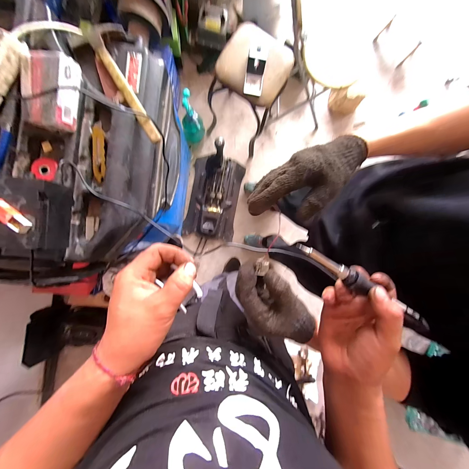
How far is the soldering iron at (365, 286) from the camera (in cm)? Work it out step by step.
Edge pixels: (295, 244), (429, 328)
Physical span across the view ≈ 18.2 cm
Apparent span = √((429 − 295)² + (328 − 244)²) = 158 px
Focal length ≈ 210 px
Distance = focal length × physical span ÷ apparent span = 210 × 18.2 ÷ 158 = 24.2 cm
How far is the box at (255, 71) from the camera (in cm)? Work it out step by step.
Edge pixels: (260, 45), (251, 96)
Physical span across the view ≈ 20.4 cm
Apparent span = √((260 − 251)² + (96 − 45)²) = 52 px
Distance = focal length × physical span ÷ apparent span = 210 × 20.4 ÷ 52 = 82.4 cm
